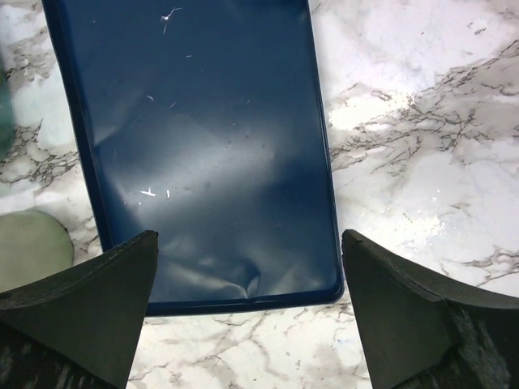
Operator: The dark blue tray at pixel (x=195, y=103) within 300 mm of the fingers' ends? Yes or no?
Robot: Yes
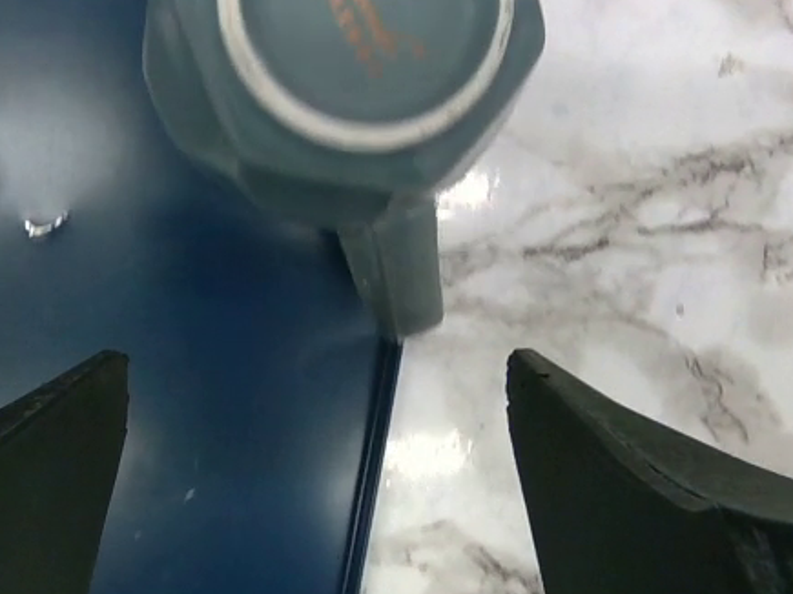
Operator: The grey-teal mug at pixel (x=345, y=31) within 100 mm of the fingers' ends? Yes or no?
Robot: Yes
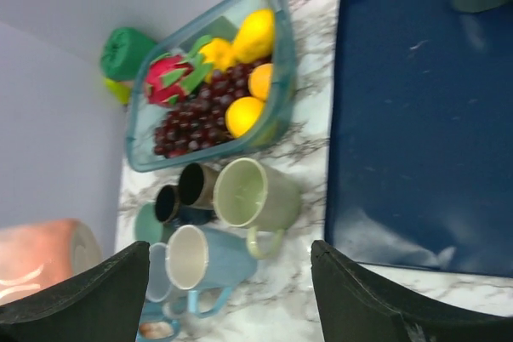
Operator: The green mug at pixel (x=266, y=195) within 300 mm of the fingers' ends? Yes or no?
Robot: Yes
